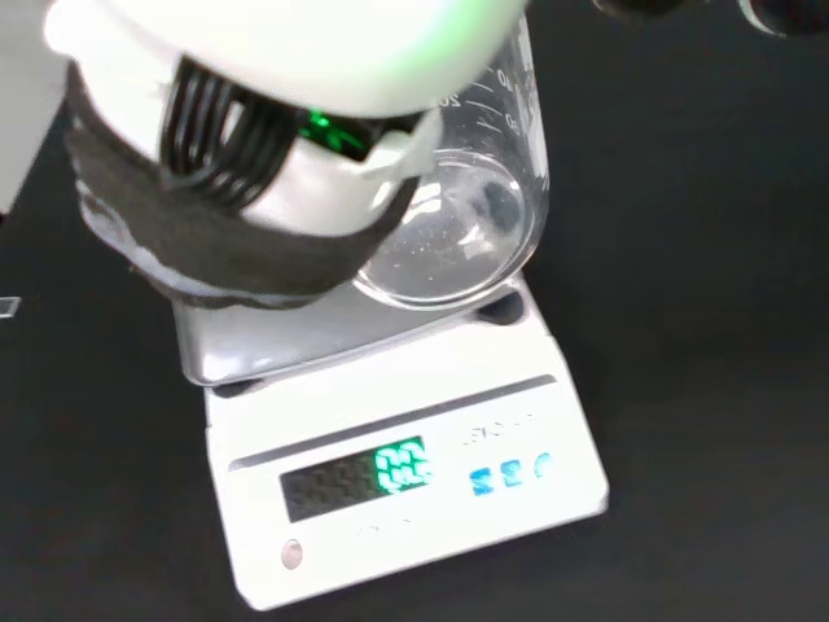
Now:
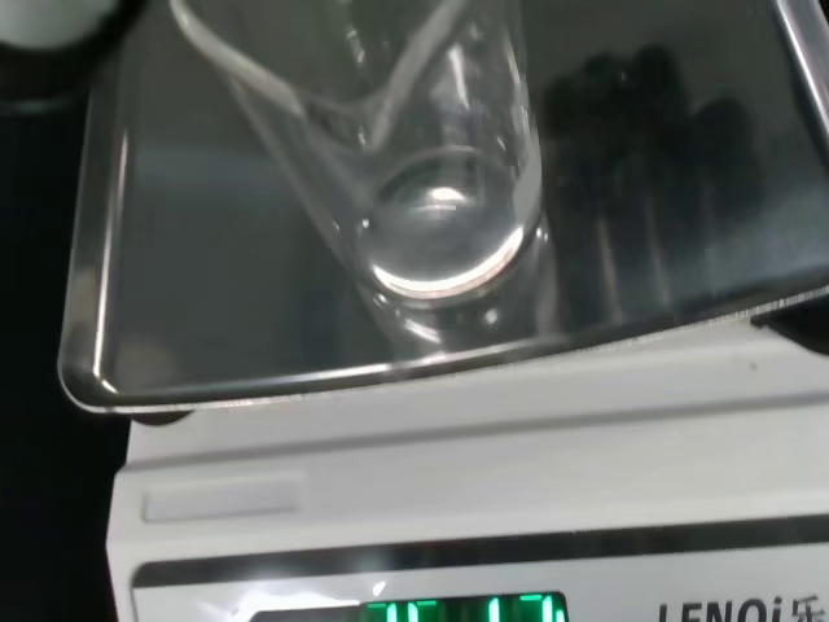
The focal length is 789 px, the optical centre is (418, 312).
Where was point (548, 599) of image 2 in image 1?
[413, 440]
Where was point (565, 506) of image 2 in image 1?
[413, 400]
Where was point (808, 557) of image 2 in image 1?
[510, 401]
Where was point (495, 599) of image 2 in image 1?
[389, 443]
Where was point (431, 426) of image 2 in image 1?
[350, 382]
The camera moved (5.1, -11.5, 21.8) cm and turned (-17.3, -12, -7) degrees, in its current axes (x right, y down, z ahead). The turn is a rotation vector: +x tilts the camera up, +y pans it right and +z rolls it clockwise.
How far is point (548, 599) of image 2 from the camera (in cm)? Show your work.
In image 1: (413, 440)
Lens distortion: small
With the camera's turn undone = (413, 440) rotated by (17.3, 12, 7) degrees = (580, 209)
Shift in y = 209 - 599 = -390 px
Pixels from centre = 209 - 312 = -103 px
Depth = (focal length * move down - pixels from centre * move ahead) / shift = (789 * (-11.5) - (-103) * 21.8) / (-390) = (-9073.5 - (-2245.4)) / (-390) = -6828.1 / (-390) = 17.5 cm
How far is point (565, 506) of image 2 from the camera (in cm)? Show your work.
In image 1: (413, 400)
Lens distortion: small
With the camera's turn undone = (413, 400) rotated by (17.3, 12, 7) degrees = (586, 168)
Shift in y = 168 - 506 = -338 px
Pixels from centre = 168 - 312 = -144 px
Depth = (focal length * move down - pixels from centre * move ahead) / shift = (789 * (-11.5) - (-144) * 21.8) / (-338) = (-9073.5 - (-3139.2)) / (-338) = -5934.3 / (-338) = 17.6 cm
